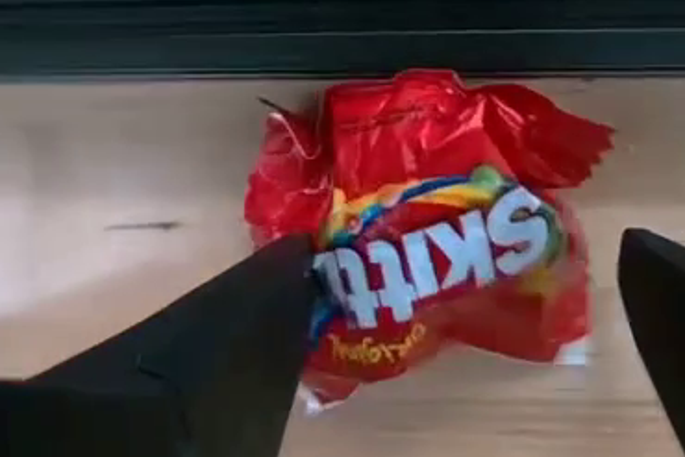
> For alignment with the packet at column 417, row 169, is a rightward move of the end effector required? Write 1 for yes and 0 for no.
0
